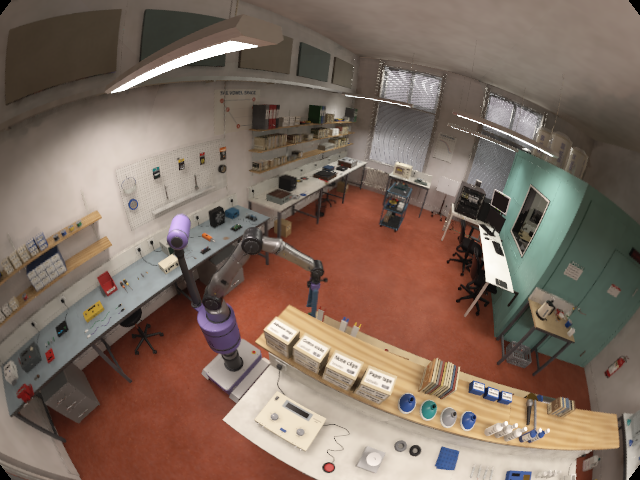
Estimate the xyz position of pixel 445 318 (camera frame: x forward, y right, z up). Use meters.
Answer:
(3.002, 1.849, -1.157)

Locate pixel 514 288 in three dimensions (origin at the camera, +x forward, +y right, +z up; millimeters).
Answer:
(2656, 2939, -733)

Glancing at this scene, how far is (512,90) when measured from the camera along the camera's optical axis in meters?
3.289

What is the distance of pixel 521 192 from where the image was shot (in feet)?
10.719

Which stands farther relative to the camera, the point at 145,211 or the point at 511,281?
the point at 511,281

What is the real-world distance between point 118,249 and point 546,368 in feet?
19.802

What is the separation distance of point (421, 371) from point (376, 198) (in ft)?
18.884

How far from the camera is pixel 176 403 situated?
1662mm

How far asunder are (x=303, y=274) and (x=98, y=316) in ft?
9.200

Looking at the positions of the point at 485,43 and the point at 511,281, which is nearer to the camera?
the point at 485,43

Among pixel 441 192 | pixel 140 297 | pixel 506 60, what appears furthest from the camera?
pixel 441 192

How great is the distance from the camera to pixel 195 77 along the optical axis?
1813 mm

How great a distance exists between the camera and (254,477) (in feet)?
4.045

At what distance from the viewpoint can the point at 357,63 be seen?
5010 millimetres

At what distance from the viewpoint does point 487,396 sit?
82.7 cm

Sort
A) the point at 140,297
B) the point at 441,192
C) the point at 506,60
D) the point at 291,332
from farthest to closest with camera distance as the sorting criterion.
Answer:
the point at 441,192
the point at 506,60
the point at 140,297
the point at 291,332

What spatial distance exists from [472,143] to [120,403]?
8020mm

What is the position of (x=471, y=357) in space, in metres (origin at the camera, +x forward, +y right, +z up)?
(2.422, 2.026, -1.571)

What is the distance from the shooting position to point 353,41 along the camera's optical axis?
11.715ft

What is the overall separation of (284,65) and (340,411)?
167.91 inches

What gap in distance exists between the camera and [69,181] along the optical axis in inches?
46.49

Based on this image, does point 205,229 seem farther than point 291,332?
Yes

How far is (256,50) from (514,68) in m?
4.001
